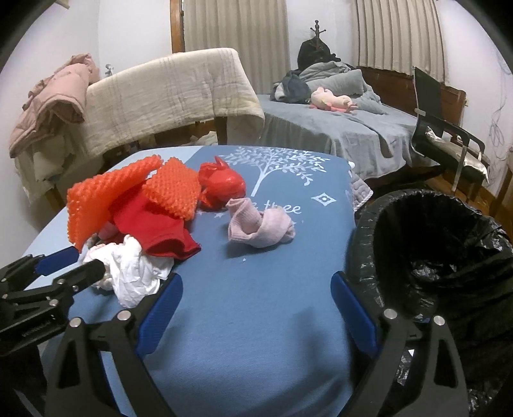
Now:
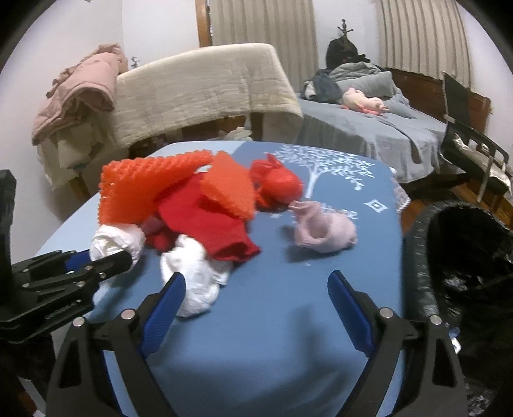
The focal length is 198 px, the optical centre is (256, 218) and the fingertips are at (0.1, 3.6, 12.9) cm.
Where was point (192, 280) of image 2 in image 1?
[131, 274]
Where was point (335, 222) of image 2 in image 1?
[268, 217]
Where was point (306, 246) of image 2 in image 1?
[238, 241]
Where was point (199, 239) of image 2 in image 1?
[137, 238]
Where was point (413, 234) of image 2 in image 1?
[361, 224]
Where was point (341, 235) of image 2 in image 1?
[274, 229]
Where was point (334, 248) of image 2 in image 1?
[268, 242]
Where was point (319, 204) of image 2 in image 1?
[249, 200]
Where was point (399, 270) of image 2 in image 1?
[344, 262]
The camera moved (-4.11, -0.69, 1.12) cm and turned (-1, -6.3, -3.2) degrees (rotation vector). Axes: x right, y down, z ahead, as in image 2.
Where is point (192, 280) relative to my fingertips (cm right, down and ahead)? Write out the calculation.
Match in image 1: (131, 274)
Lens distortion: too large to triangulate
Depth by eye ≈ 12.6 cm
Right of the camera ≈ -4.4 cm
Down from the camera ≈ 4.3 cm
From the fingertips = (right, down, depth) − fingertips = (-4.4, 4.3, 12.6) − (0.1, 3.6, 12.9) = (-4.5, 0.7, -0.3) cm
Would the fingertips close on that exact spot? maybe
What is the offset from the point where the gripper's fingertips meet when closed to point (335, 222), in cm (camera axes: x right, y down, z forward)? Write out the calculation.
Match in image 1: (268, 217)
Lens distortion: too large to triangulate
Depth by eye ≈ 16.6 cm
Right of the camera ≈ 7.0 cm
Down from the camera ≈ 0.3 cm
From the fingertips = (right, down, depth) − fingertips = (7.0, 0.3, 16.6) − (0.1, 3.6, 12.9) = (6.9, -3.3, 3.7) cm
Would the fingertips close on that exact spot? no
